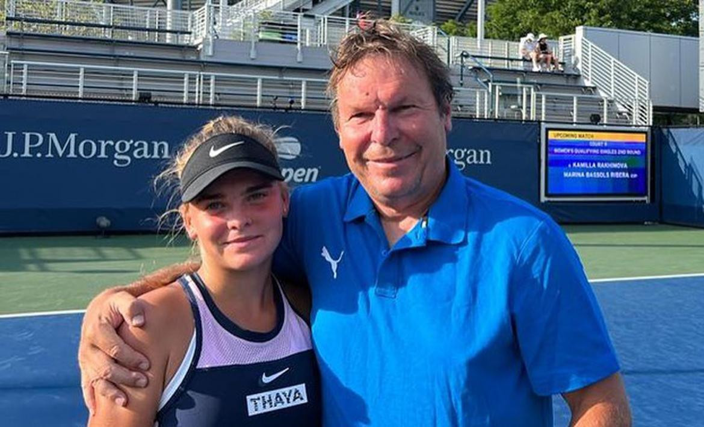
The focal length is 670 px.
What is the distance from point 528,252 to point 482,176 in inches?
550

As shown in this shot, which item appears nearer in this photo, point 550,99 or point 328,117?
point 328,117

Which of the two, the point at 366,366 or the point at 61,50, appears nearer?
the point at 366,366

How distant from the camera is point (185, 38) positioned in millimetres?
21938

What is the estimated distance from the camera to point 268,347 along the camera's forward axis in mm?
1760

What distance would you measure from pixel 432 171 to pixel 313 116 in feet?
40.8

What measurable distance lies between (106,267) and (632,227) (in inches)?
491

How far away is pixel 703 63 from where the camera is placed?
2030cm

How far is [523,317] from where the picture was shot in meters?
1.57

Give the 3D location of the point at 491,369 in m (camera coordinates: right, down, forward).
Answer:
(0.33, 0.37, 1.59)

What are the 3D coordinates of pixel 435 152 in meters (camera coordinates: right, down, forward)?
(0.22, -0.16, 1.76)

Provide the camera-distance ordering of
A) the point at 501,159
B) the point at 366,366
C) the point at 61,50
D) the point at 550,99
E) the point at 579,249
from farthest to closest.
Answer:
the point at 550,99 > the point at 61,50 > the point at 501,159 > the point at 579,249 > the point at 366,366

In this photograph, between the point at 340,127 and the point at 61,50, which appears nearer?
the point at 340,127

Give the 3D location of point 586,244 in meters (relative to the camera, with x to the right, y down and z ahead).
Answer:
(4.51, 0.60, 12.83)

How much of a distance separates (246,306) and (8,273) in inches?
317

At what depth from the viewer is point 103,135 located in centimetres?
1229

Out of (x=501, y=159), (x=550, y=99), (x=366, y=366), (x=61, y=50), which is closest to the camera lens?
(x=366, y=366)

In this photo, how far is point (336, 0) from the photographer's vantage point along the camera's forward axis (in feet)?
98.0

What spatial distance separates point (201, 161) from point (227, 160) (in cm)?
7

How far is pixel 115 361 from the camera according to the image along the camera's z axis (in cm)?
156

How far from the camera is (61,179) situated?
11977mm

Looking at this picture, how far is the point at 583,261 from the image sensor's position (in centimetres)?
1040

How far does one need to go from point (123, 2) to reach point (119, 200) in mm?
35163
